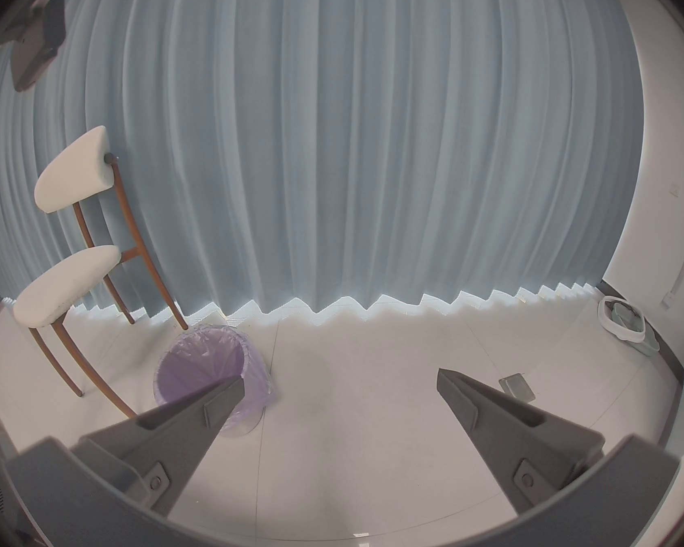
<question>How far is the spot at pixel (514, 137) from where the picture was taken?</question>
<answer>~50.9 centimeters</answer>
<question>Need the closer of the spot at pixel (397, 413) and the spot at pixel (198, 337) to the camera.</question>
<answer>the spot at pixel (198, 337)</answer>
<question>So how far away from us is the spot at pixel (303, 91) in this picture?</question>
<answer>~45.0 centimeters</answer>
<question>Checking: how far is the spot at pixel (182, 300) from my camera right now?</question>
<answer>~74.2 centimeters</answer>
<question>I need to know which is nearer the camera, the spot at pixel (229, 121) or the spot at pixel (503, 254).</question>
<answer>the spot at pixel (229, 121)</answer>
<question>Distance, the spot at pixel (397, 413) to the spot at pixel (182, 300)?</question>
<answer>~90.4 centimeters</answer>
